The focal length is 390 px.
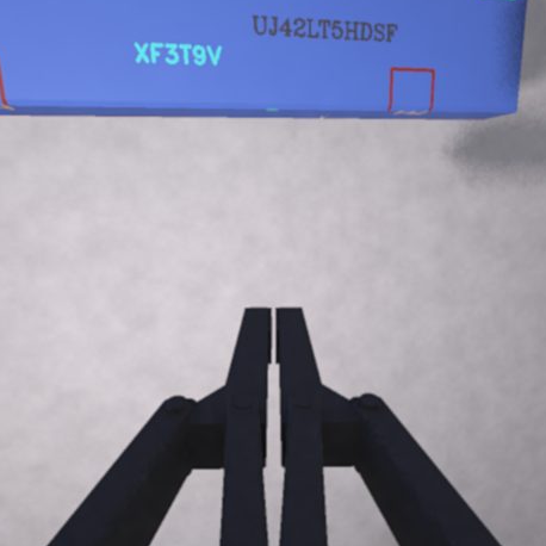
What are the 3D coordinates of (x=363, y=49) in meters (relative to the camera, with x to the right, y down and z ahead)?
(0.041, -0.102, 0.174)

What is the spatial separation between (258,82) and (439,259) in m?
0.820

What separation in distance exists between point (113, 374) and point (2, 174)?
421mm

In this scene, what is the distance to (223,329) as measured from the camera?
0.831 metres

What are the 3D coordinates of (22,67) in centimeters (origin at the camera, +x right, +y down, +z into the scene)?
(-9.7, -8.0, 15.3)

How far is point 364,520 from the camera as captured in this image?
1.018m

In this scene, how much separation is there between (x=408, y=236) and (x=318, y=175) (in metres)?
0.248

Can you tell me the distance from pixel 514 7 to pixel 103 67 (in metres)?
0.193

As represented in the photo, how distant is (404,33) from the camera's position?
176 mm

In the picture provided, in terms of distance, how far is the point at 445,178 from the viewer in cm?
84.6

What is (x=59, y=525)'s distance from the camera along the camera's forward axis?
863 mm

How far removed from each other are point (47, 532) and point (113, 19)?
1.043 m

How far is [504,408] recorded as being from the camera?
1.024m

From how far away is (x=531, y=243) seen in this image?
3.036 feet

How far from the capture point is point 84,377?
80.0cm

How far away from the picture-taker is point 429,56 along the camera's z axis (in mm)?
180

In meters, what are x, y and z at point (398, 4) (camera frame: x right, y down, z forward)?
(0.057, -0.122, 0.172)

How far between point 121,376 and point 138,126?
0.489m
